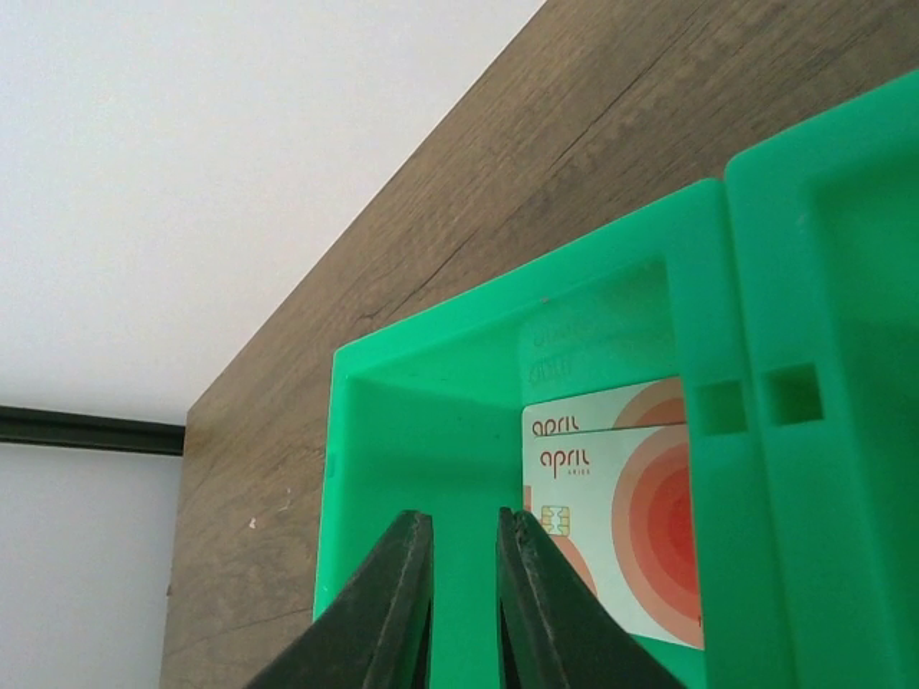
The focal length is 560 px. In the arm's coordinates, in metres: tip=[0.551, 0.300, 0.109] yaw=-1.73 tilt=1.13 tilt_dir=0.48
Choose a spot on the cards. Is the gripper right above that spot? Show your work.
Cards: at (632, 503)
Going straight down, the gripper lands at: (704, 553)
Gap right in the picture ≈ -0.019 m
Gap up in the picture ≈ 0.014 m
Picture right, in the arm's axes = (cos(yaw), sin(yaw)) = (cos(-1.73), sin(-1.73)) = (-0.159, -0.987)
Picture up, in the arm's axes = (-sin(yaw), cos(yaw)) = (0.987, -0.159)
Move = gap right × picture right + gap up × picture up = -0.019 × (-0.159, -0.987) + 0.014 × (0.987, -0.159) = (0.017, 0.017) m
New position = tip + move = (0.551, 0.300) + (0.017, 0.017) = (0.568, 0.317) m
Distance to move = √(0.017² + 0.017²) = 0.024 m
Lined up (within 0.02 m)? 0.024 ≥ 0.02, so no
